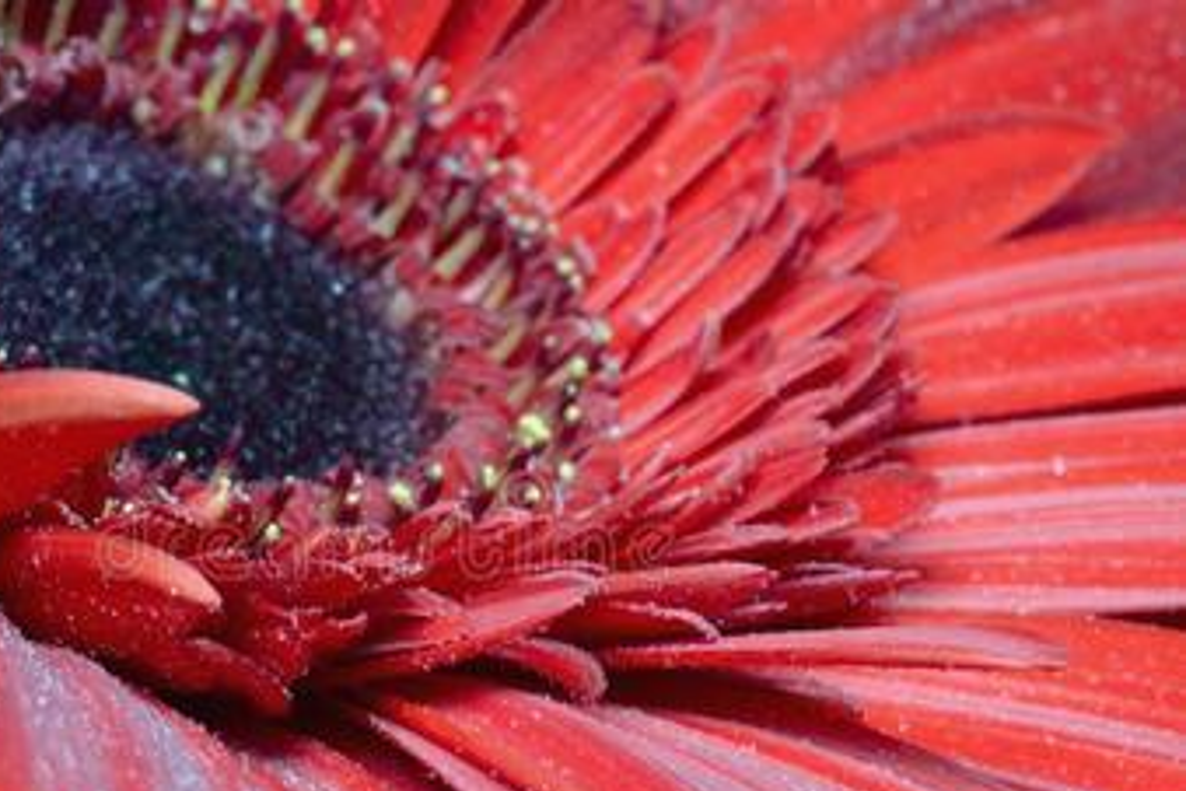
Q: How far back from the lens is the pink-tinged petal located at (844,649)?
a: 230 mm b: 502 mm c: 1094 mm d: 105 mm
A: d: 105 mm
